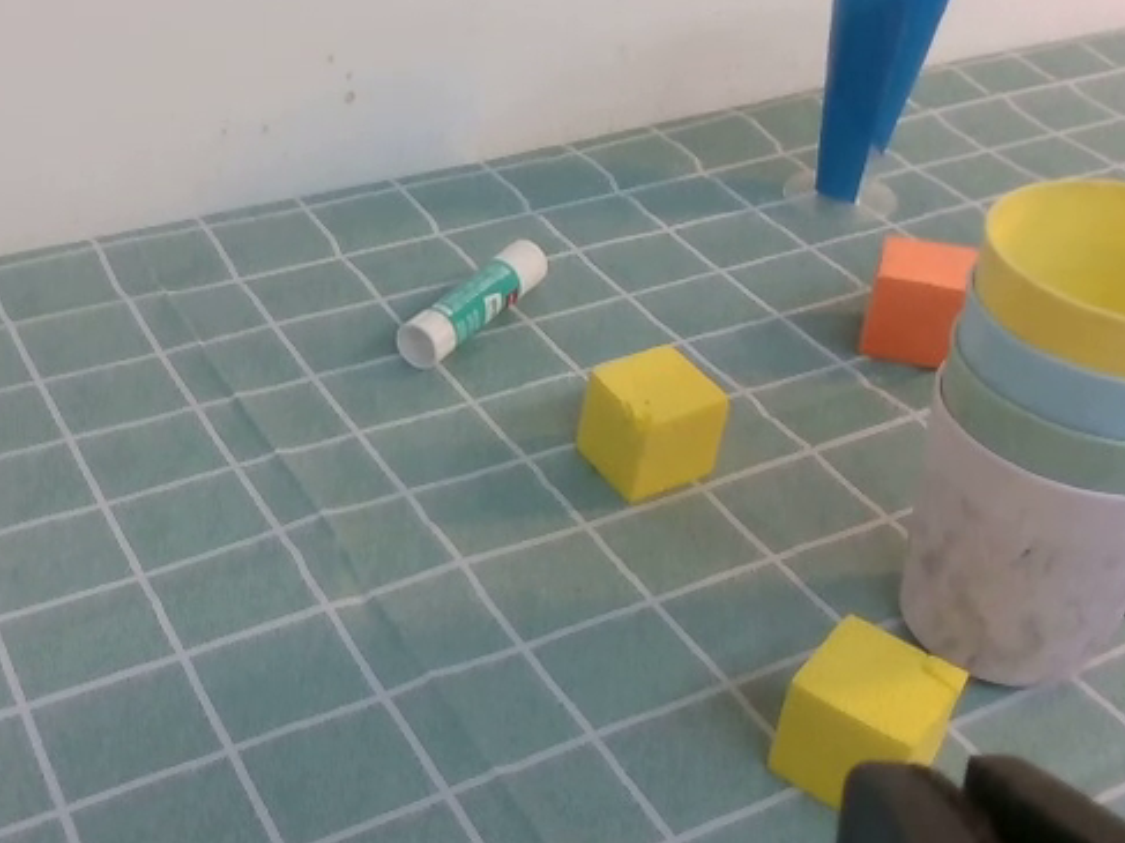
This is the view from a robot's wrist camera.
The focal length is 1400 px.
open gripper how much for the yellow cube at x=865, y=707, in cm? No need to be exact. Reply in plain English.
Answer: Width-wise, the yellow cube at x=865, y=707 comes in at 4 centimeters.
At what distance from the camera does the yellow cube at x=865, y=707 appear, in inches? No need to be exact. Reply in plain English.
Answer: From the viewpoint of this photo, the yellow cube at x=865, y=707 is 14 inches away.
